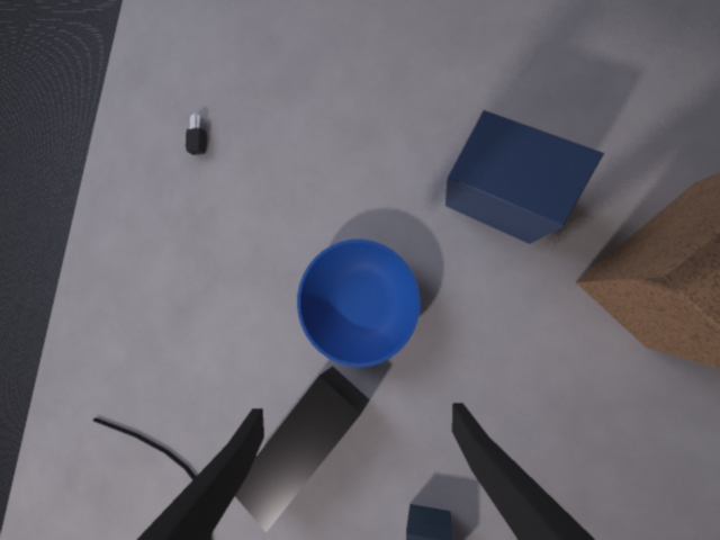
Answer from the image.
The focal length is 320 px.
Determine the additional camera distance of pixel (x=115, y=162) over the bowl at (x=358, y=303). In centimetres, please. Digits only. 8.5
How far from the camera would you say pixel (x=592, y=459) is, in centimetres? Digits only. 23.3
Depth estimate for the block at (x=300, y=446), please. In centimetres, please. Digits only. 25.3
If I drew a straight line from the plug at (x=196, y=136) to pixel (x=170, y=142), how long would it be, in centimetres? Digits only. 4.6
How far do you reckon the bowl at (x=358, y=303) is from pixel (x=592, y=459), in centimetres? Digits only. 21.0
Am I right that the plug at (x=196, y=136) is closer to the camera than pixel (x=446, y=36), or not? No
So which is further, pixel (x=296, y=259) or pixel (x=170, y=142)? pixel (x=170, y=142)
